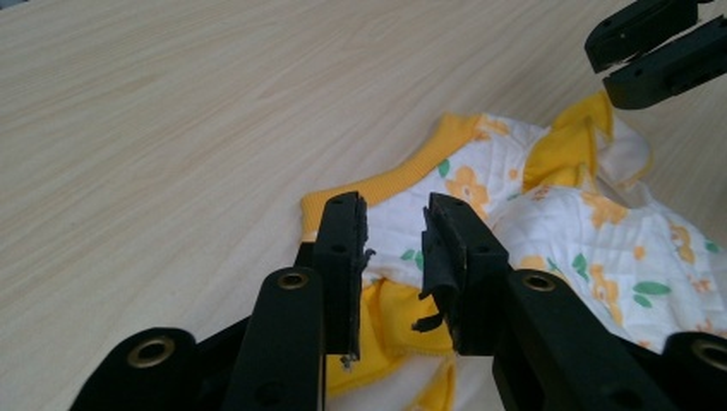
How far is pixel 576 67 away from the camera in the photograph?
0.917 ft

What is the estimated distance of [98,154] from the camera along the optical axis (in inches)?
7.74

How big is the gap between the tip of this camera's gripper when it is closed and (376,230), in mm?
59

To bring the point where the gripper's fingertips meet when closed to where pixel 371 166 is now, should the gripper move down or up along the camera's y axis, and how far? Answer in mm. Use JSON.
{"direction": "up", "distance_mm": 30}

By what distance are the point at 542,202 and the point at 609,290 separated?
0.05 meters

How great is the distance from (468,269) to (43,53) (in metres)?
0.29

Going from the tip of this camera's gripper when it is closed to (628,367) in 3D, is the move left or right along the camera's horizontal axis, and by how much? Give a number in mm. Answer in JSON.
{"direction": "right", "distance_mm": 28}

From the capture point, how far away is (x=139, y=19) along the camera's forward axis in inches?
9.97

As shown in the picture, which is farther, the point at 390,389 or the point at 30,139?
the point at 30,139

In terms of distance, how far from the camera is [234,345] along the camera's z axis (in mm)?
69

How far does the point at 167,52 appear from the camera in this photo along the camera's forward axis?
0.24m

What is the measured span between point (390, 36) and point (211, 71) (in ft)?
0.42

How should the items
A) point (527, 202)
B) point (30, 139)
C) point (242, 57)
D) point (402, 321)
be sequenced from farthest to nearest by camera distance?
1. point (242, 57)
2. point (30, 139)
3. point (527, 202)
4. point (402, 321)

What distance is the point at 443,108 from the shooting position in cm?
24.2

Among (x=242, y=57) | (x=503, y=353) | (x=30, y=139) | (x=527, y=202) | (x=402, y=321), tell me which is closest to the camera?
(x=503, y=353)

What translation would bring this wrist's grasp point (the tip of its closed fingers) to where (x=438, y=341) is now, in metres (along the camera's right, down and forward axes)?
(0.017, 0.042, 0.021)

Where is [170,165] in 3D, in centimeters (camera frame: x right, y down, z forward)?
(-10.3, -2.2, 19.8)

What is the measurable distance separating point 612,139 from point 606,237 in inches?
3.26

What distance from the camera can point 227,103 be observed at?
0.734 feet

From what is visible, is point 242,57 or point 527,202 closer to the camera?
point 527,202

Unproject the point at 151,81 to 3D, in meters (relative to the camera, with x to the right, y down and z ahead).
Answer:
(-0.130, -0.076, 0.226)

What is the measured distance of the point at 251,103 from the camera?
0.741 ft

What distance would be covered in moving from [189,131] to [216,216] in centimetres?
5.9

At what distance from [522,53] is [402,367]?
0.816ft

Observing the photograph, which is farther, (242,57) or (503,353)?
(242,57)

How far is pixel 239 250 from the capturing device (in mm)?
179

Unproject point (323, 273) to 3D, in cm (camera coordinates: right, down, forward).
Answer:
(-0.8, 1.4, 7.8)
